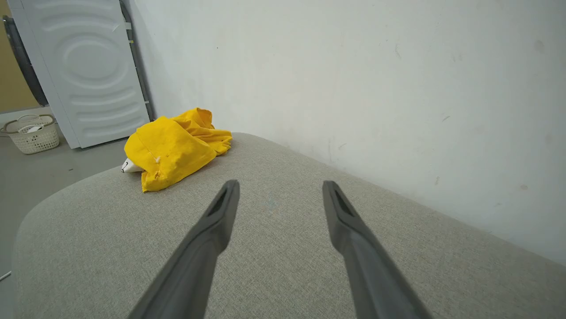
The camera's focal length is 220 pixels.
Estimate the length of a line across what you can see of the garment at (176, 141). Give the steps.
Physical size ≈ 12.4 cm
Opposite edges: (164, 116), (192, 173)
Size in pixels = √((192 - 164)² + (173 - 116)²) = 64 px
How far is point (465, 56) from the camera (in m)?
0.348
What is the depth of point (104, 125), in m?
1.400
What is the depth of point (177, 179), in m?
0.380
